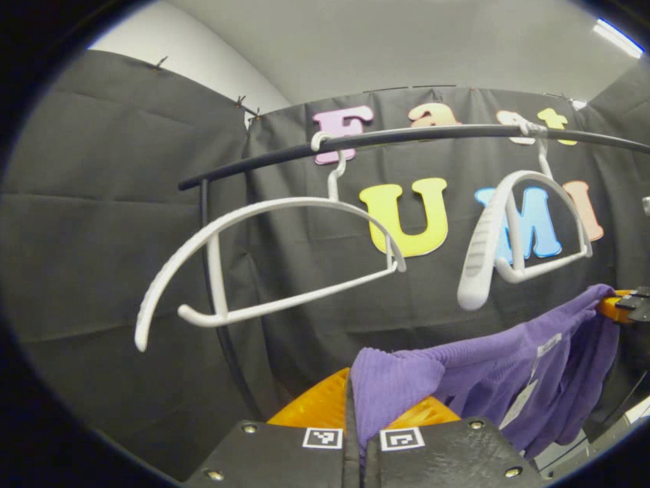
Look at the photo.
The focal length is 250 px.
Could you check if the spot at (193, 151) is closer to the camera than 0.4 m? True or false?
False.

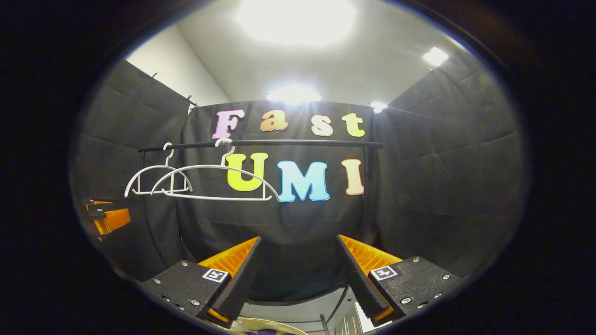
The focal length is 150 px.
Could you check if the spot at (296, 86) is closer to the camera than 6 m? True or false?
True.

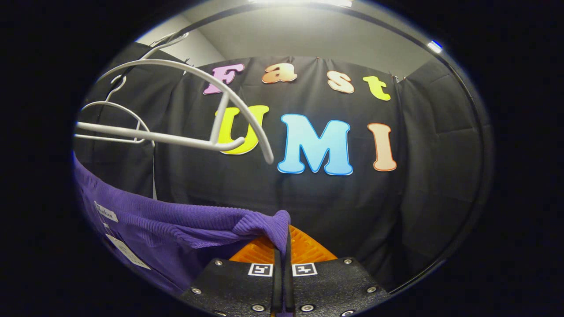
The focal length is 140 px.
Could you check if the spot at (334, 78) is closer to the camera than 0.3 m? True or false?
False.

